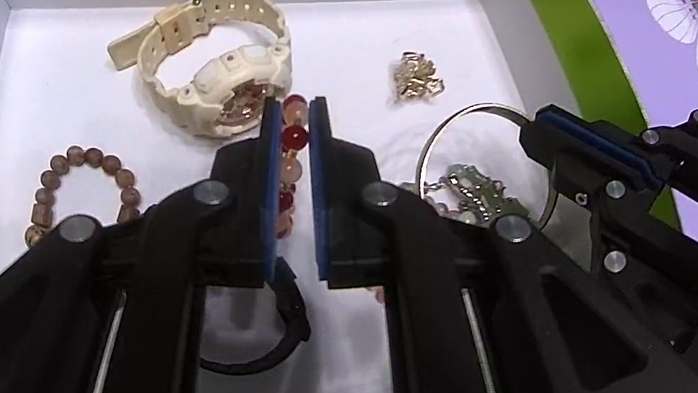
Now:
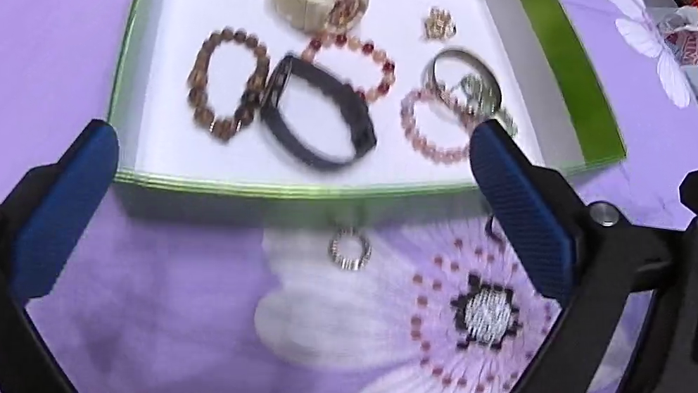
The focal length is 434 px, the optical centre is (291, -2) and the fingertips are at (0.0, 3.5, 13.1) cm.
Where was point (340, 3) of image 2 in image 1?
[238, 96]
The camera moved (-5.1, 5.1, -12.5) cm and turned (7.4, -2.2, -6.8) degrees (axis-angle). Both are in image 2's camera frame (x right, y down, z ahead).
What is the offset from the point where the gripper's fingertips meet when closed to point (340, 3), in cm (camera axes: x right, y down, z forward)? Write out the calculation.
Same point in image 1: (238, 96)
Lens distortion: small
With the camera's turn undone = (238, 96) rotated by (-7.4, 2.2, 6.8) degrees = (238, 150)
Shift in y = 150 - 3 = 147 px
Pixels from centre = 150 - (-2) = 152 px
Depth = (focal length · move down - pixels from centre · move ahead) / shift = (434 · 5.1 - 152 · (-12.5)) / 147 = (2213.4 - (-1900)) / 147 = 4113.4 / 147 = 28.0 cm
Right of the camera = (x - centre x) · depth / focal length = (340 - 291) · 28.0 / 434 = 3.2 cm
Down from the camera = (y - centre y) · depth / focal length = (3 - (-2)) · 28.0 / 434 = 0.3 cm
Offset = (right, down, depth) - fingertips = (3.2, 0.3, 28.0) - (0.0, 3.5, 13.1) = (3.2, -3.2, 14.9) cm
Between the fingers? no
